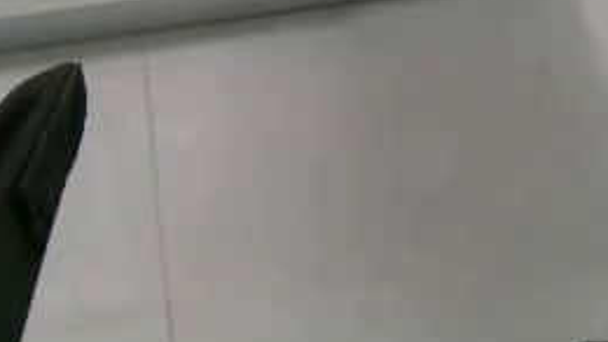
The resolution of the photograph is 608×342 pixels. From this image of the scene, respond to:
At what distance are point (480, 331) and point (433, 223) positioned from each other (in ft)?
0.384

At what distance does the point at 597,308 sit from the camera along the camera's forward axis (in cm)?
72.6

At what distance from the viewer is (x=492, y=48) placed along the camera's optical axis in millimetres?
902

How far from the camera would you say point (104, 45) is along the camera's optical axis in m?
0.904

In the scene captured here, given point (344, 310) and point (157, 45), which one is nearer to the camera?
point (344, 310)

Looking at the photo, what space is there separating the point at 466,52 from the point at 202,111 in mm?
316

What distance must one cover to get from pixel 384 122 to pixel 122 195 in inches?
11.32

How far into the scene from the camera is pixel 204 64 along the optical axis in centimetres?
88.8

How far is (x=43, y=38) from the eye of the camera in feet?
2.911

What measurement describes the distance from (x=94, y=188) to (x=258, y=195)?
0.551 feet

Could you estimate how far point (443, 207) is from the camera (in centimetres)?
78.6

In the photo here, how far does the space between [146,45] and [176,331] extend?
1.160 ft

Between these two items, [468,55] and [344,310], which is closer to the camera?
[344,310]

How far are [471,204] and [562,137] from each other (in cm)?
14.0

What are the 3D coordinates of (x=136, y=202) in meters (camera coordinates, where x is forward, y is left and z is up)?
(0.790, 0.168, -0.032)

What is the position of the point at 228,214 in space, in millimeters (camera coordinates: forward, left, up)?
(783, 76, -44)

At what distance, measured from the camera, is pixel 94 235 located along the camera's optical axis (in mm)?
770

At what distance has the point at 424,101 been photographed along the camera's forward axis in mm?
859

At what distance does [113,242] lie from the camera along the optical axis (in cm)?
76.5

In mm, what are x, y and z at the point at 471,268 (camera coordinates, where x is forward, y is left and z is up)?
(750, -163, -95)

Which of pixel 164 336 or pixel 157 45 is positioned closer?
pixel 164 336
